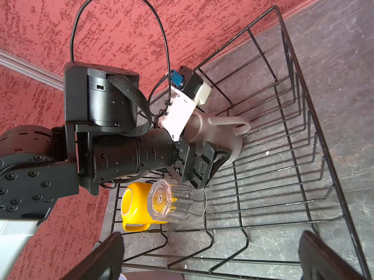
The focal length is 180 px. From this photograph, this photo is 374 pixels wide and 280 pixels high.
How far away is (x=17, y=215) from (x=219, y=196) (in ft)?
0.978

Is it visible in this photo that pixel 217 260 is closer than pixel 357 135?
No

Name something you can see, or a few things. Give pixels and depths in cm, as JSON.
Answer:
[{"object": "grey mug", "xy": [217, 132], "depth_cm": 29.3}]

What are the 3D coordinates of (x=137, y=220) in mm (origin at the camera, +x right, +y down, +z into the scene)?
(-98, 153, 380)

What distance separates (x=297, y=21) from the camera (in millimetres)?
354

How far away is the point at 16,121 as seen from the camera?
2.206 feet

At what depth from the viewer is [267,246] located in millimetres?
280

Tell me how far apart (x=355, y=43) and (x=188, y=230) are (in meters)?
0.459

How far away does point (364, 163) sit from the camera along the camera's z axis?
8.59 inches

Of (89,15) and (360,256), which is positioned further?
(89,15)

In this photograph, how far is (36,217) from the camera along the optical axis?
0.192 meters

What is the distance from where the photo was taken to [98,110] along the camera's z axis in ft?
0.633

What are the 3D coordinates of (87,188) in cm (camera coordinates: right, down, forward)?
(-10.7, 5.0, 21.3)

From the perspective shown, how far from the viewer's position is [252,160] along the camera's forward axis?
34.3cm

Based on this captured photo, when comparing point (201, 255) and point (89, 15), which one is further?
point (89, 15)

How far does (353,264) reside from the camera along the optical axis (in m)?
0.202

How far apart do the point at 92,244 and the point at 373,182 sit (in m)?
0.886

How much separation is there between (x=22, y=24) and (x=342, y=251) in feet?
2.752
